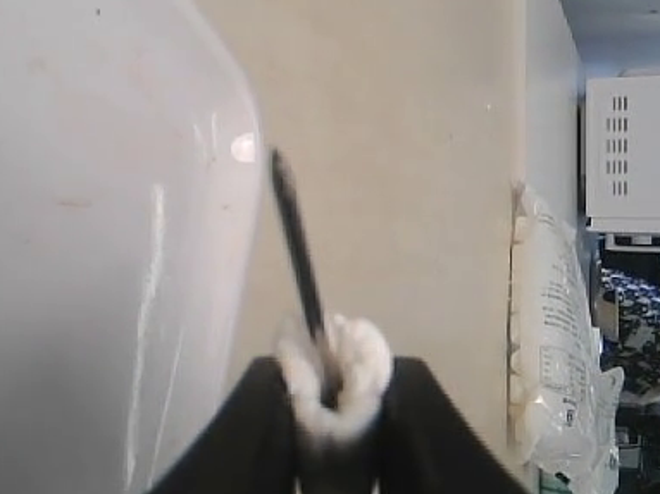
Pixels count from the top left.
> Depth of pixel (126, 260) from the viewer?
22.2 cm
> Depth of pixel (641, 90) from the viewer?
154.1 cm
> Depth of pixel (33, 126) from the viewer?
18.9 cm
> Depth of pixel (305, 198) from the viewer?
34.2 cm
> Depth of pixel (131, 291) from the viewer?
22.5 cm
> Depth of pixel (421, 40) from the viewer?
53.0 cm
